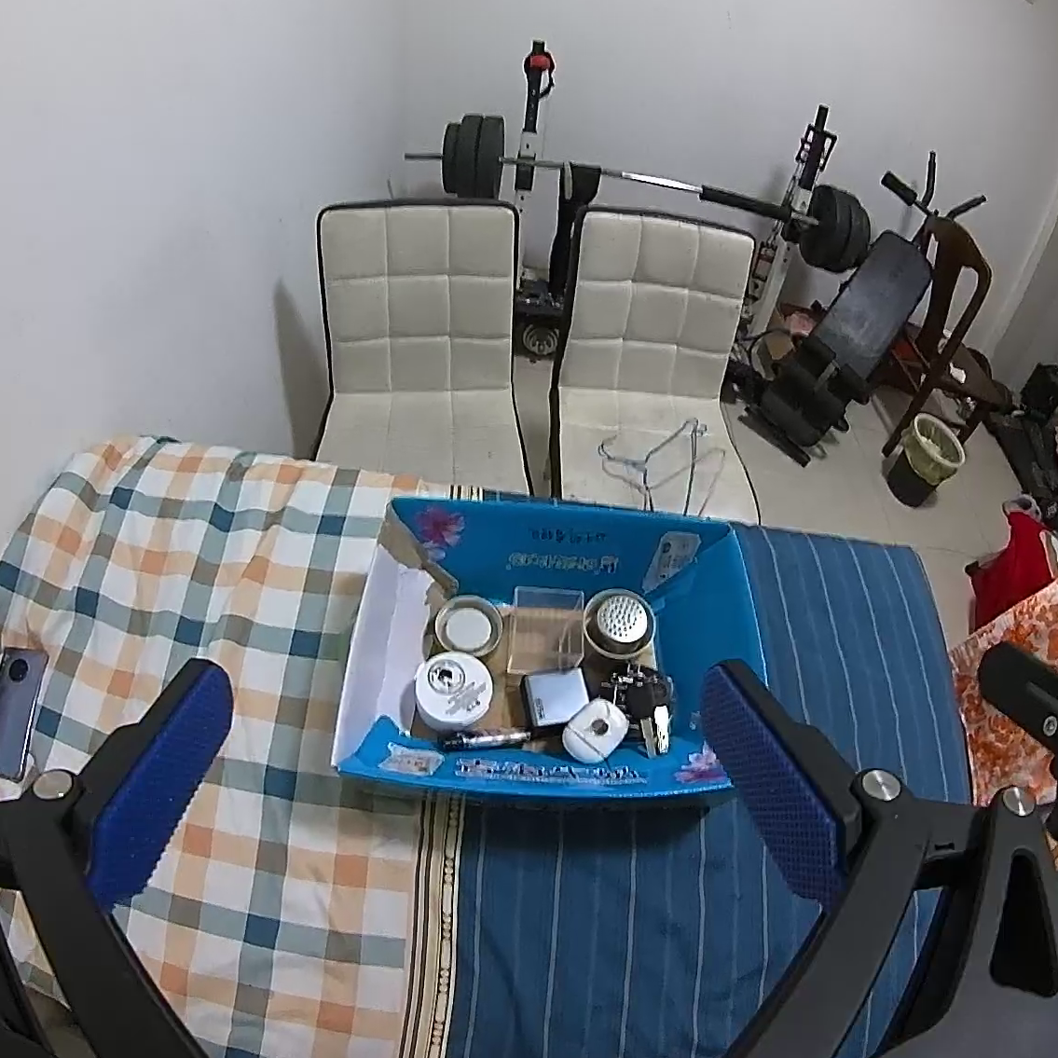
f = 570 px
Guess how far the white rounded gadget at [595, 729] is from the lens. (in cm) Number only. 43.1
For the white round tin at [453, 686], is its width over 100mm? no
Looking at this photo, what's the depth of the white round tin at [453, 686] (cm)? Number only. 46.1
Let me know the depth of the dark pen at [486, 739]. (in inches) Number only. 17.6
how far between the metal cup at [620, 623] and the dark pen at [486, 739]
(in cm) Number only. 15.4
